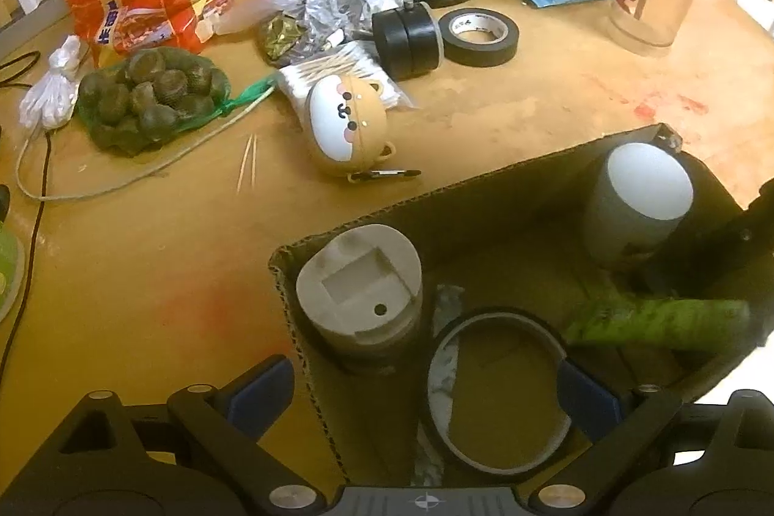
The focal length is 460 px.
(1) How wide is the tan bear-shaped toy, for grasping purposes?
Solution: 5.3 cm
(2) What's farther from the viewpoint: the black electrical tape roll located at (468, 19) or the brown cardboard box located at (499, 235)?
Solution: the black electrical tape roll
